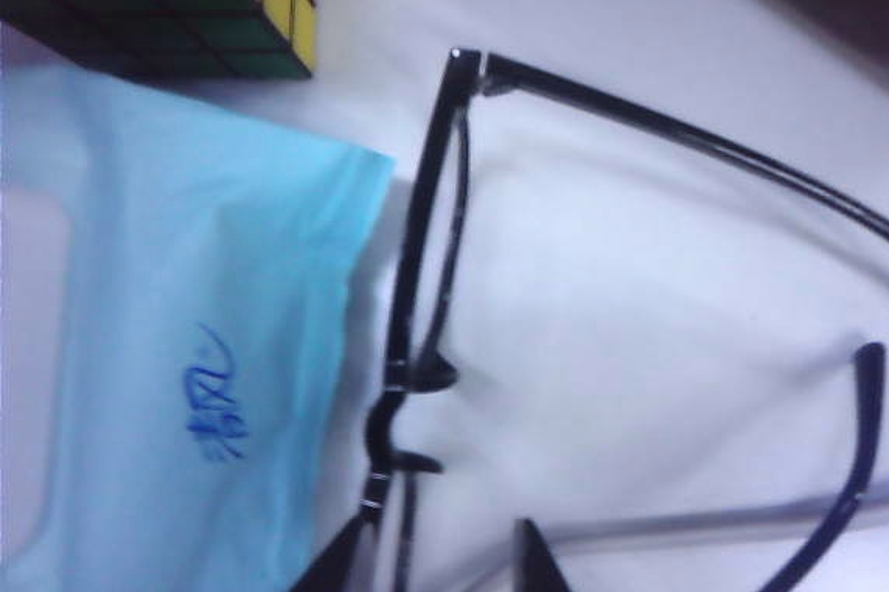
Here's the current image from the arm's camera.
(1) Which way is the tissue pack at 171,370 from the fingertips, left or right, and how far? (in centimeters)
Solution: Left 6cm.
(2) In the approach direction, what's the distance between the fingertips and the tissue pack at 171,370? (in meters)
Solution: 0.04m.
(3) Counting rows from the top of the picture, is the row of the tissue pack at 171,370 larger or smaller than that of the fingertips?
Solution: Smaller.
